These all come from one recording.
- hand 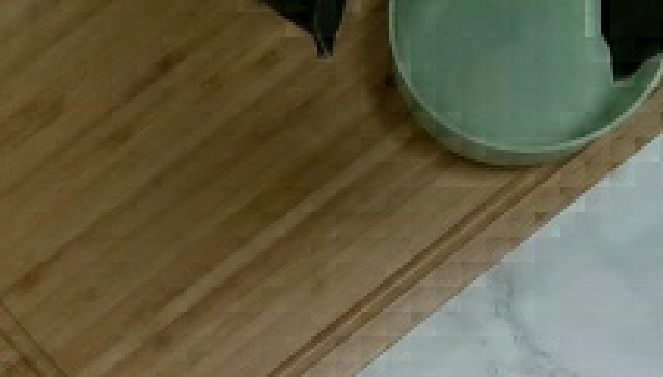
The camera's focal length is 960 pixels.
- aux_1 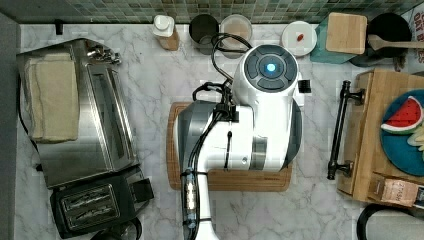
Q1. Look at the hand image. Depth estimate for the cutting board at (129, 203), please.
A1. About 43.7 centimeters.

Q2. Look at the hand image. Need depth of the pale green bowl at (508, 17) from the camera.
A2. About 44.3 centimeters.

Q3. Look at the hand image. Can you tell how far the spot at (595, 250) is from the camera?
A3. About 44.8 centimeters.

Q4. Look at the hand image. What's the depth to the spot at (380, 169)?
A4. About 43.9 centimeters.

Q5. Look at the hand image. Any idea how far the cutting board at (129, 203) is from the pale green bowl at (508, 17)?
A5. About 19.3 centimeters.

